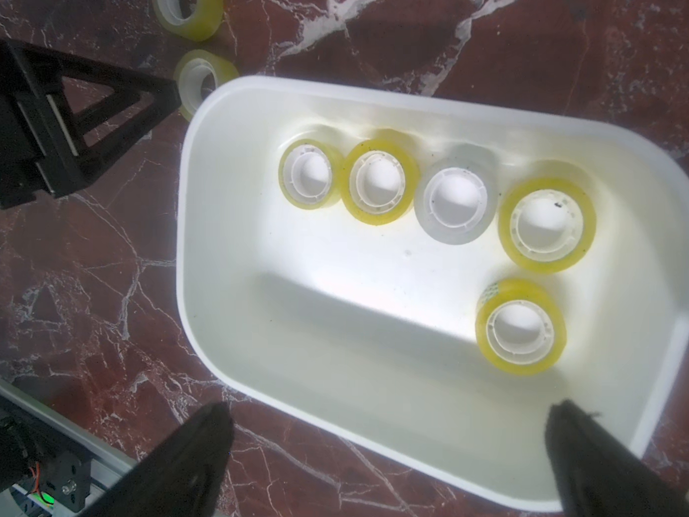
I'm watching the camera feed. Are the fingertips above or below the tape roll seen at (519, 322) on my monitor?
Below.
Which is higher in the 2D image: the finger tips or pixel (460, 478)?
The finger tips.
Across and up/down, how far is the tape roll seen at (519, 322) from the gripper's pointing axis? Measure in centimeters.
Right: 8.0 centimeters and down: 5.3 centimeters.
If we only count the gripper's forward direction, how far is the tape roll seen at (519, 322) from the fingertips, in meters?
About 0.098 meters.
